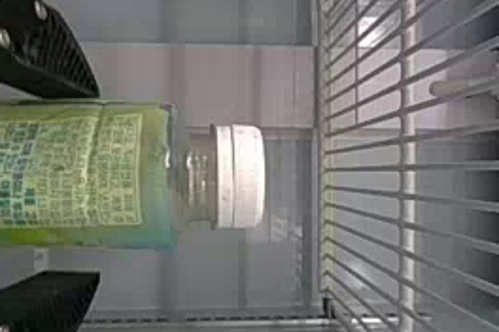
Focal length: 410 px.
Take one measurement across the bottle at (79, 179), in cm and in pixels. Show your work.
Actual span ~ 5.3 cm
Edge pixels: (79, 100), (79, 244)
Apparent span = 244 - 100 = 144 px
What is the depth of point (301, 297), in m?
0.44
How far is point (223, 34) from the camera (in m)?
0.42
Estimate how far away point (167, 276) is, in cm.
43.3
